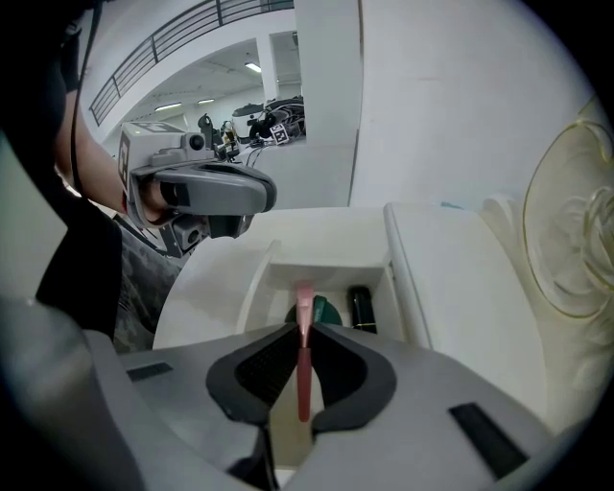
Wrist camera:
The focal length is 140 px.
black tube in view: yes
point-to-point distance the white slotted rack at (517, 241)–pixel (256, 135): not in frame
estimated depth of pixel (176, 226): 4.8 inches
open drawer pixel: (251, 289)
